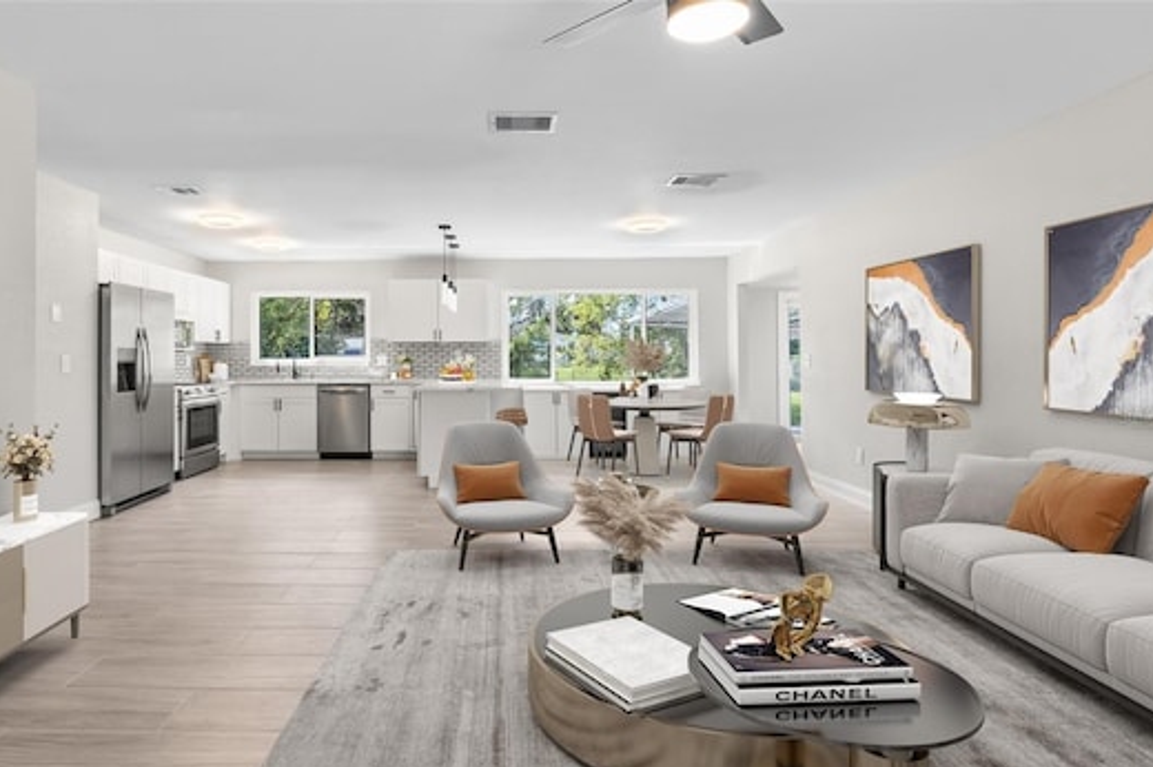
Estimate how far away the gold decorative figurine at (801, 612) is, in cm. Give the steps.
Opposite edges: (812, 574), (787, 661)
Physical size: about 23.7 cm
Size in pixels = sqrt((812 - 787)^2 + (661 - 574)^2) = 91 px
Focal length: about 760 px
Distance = focal length * physical size / size in pixels = 760 * 23.7 / 91 = 197.9 cm
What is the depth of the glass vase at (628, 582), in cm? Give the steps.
Opposite edges: (621, 553), (621, 616)
Physical size: about 21.6 cm
Size in pixels = 616 - 553 = 63 px
Distance = focal length * physical size / size in pixels = 760 * 21.6 / 63 = 260.6 cm
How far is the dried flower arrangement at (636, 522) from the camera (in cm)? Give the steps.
Opposite edges: (577, 512), (684, 513)
Physical size: about 35.9 cm
Size in pixels = sqrt((684 - 577)^2 + (513 - 512)^2) = 107 px
Distance = focal length * physical size / size in pixels = 760 * 35.9 / 107 = 255.0 cm
